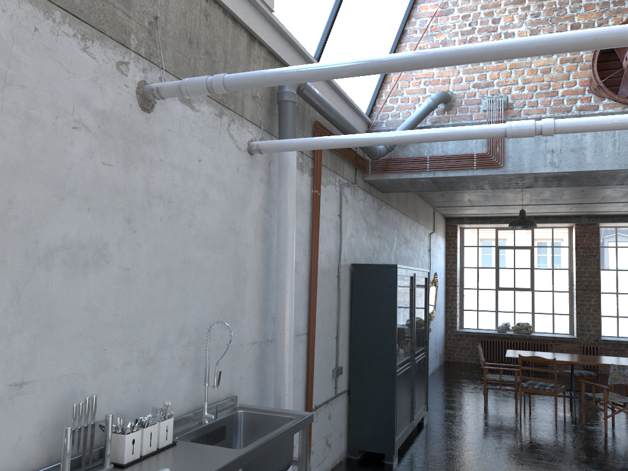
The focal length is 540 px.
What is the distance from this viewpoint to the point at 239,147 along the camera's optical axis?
13.4 ft

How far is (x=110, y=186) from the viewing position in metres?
2.81

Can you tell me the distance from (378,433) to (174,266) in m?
4.01

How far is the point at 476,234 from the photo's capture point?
1545cm

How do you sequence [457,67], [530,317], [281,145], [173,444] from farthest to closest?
[530,317] > [457,67] > [281,145] > [173,444]

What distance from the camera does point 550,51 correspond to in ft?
7.56

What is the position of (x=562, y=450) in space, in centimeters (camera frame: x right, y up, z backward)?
(317, -275, -695)

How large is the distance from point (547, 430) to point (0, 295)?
25.5 feet

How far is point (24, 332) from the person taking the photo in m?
2.33

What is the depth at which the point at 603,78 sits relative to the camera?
21.8 ft

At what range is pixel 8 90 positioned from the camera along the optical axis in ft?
7.39

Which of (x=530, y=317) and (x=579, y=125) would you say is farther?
(x=530, y=317)

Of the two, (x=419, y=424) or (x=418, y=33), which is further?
(x=419, y=424)

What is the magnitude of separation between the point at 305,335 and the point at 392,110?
11.4 feet

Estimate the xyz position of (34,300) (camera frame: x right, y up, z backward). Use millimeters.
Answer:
(-1220, -285, -2369)

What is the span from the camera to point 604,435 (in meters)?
7.70

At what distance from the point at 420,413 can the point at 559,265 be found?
8.60 meters

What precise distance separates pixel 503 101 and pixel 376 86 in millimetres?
1650

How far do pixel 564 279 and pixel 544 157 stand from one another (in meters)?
9.26

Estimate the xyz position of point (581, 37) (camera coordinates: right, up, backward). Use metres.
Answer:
(1.10, 0.82, -2.24)

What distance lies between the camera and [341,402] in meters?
6.36

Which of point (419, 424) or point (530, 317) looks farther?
point (530, 317)

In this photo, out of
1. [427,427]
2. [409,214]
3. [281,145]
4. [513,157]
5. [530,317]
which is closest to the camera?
[281,145]
